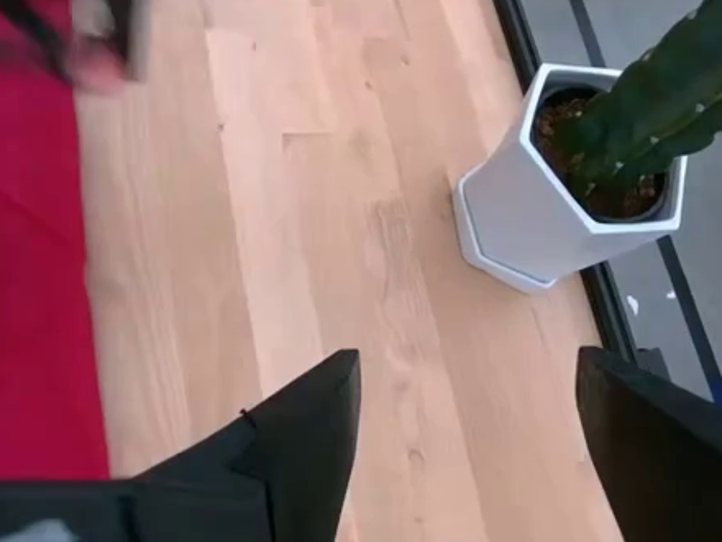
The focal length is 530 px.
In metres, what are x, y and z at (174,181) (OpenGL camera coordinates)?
(-0.134, 0.065, -0.402)

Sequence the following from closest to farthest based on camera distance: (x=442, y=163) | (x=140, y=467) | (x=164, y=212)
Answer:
(x=140, y=467) < (x=164, y=212) < (x=442, y=163)

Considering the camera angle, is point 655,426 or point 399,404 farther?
point 399,404

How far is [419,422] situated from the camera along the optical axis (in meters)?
0.393

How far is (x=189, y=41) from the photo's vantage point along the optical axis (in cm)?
44.5

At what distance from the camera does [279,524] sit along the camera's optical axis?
6.3 centimetres

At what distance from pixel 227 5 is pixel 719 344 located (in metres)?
1.771

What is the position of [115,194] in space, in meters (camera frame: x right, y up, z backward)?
(-0.169, 0.053, -0.388)

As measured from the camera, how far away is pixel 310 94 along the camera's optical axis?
46.2 centimetres

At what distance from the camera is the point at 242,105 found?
439 mm

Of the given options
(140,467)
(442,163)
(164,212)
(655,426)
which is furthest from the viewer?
(442,163)

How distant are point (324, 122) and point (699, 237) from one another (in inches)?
69.81

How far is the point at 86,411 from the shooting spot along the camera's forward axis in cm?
33.4

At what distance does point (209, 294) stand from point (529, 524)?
292mm

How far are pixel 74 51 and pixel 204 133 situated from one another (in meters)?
0.170

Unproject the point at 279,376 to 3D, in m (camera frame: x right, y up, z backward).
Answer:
(-0.056, -0.074, -0.377)

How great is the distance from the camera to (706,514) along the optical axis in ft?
0.197

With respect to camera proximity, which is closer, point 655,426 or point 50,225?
point 655,426

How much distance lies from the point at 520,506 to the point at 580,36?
6.447 feet

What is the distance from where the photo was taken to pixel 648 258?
5.376 feet

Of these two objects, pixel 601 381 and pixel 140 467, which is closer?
pixel 601 381

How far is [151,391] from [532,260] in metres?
0.284

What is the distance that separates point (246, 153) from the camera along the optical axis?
42.6cm
